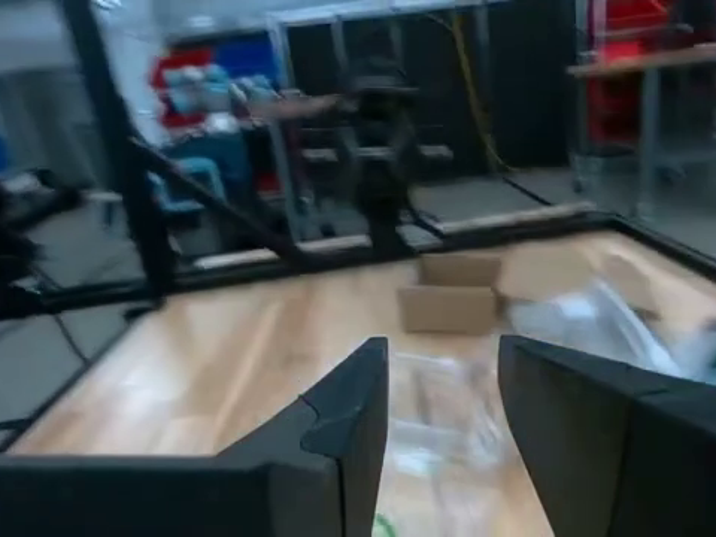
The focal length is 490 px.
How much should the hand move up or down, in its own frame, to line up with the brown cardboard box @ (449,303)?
Down by 151 mm

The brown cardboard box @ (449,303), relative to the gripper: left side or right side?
Right

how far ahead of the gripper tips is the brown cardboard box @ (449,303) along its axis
361 mm

